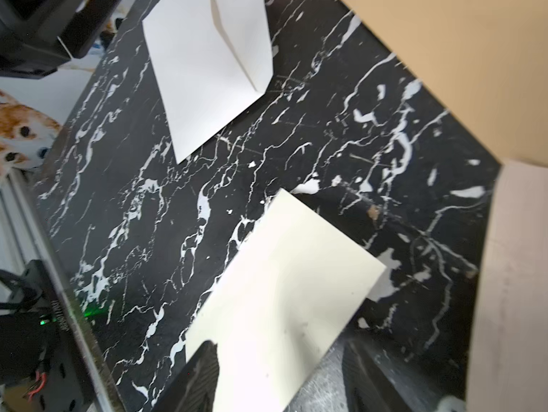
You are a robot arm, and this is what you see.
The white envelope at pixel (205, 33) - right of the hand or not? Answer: No
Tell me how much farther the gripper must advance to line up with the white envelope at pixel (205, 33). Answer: Approx. 262 mm
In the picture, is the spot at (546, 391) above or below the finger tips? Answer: Below
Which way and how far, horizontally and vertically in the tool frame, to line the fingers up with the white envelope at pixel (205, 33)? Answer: Left by 86 mm; up by 136 mm
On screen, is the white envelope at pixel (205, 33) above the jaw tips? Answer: Yes
